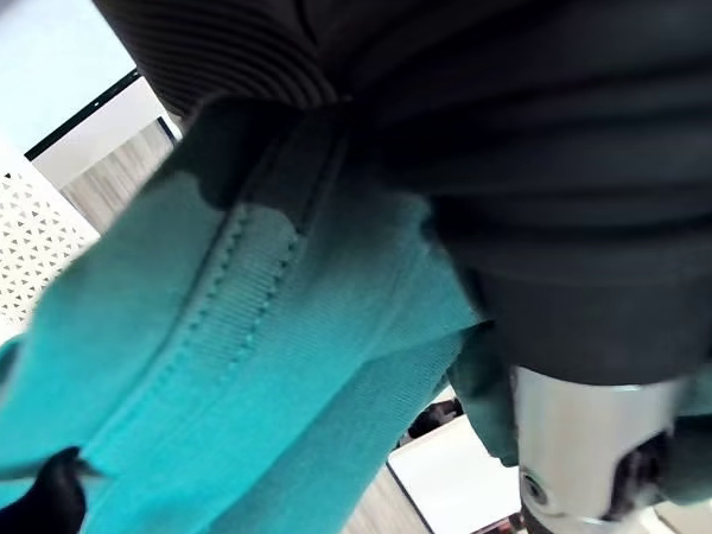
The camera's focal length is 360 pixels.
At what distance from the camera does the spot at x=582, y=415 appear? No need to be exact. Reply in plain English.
From the lens, the spot at x=582, y=415 is about 6 centimetres away.
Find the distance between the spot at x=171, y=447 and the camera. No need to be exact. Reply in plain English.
The camera is separated from the spot at x=171, y=447 by 6 centimetres.
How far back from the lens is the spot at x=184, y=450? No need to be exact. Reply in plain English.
From the viewpoint of this photo, the spot at x=184, y=450 is 6 centimetres away.
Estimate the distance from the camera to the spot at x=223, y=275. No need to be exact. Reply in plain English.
The spot at x=223, y=275 appears at a camera distance of 6 centimetres.
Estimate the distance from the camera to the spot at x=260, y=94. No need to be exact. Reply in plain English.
In this image, the depth of the spot at x=260, y=94 is roughly 6 centimetres.
